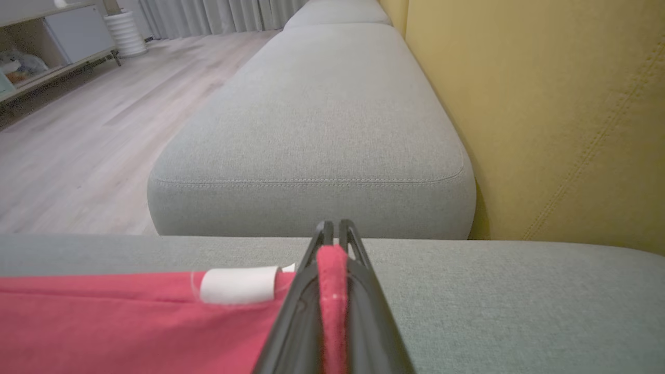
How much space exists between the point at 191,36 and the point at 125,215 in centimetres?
308.7

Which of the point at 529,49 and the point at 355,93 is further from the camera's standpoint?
the point at 355,93

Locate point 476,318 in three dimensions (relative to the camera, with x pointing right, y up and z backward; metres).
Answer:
(0.105, -0.082, -0.186)

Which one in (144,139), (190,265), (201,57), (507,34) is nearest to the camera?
(190,265)

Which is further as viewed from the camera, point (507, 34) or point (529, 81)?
point (507, 34)

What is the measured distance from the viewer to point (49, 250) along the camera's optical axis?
26.6 cm

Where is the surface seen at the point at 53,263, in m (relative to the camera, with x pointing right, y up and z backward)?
(-0.287, -0.057, -0.249)

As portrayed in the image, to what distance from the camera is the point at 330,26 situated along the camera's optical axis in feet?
3.359

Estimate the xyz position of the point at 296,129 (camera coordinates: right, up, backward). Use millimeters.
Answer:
(-62, 131, -430)

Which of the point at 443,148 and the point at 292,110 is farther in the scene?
the point at 292,110

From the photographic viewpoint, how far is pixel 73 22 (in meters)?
1.747

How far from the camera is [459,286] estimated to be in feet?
0.687

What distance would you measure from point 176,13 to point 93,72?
1.231 meters

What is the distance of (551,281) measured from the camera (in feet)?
0.702

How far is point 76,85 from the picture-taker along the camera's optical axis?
6.275 feet

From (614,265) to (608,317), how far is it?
0.259ft

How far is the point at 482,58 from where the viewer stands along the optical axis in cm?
43.7

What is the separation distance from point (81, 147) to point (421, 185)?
5.187 feet

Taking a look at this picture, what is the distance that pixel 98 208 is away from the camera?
0.864m

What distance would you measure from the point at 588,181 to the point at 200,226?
1.717ft

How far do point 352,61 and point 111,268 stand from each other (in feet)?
2.201

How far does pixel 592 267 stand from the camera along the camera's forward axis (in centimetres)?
22.9

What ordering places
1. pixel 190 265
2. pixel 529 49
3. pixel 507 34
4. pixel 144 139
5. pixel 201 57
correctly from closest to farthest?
pixel 190 265, pixel 529 49, pixel 507 34, pixel 144 139, pixel 201 57
